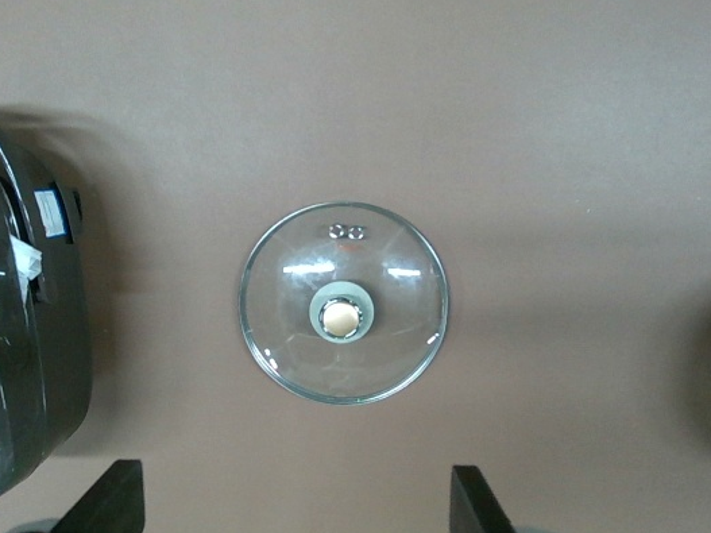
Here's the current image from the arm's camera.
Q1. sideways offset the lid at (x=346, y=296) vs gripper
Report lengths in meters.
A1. Right by 0.026 m

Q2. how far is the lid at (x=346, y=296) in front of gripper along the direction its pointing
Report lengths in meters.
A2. ~0.402 m

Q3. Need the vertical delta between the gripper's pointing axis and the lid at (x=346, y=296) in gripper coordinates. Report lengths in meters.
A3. Up by 0.027 m

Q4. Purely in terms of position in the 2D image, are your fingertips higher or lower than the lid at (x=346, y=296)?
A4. Lower

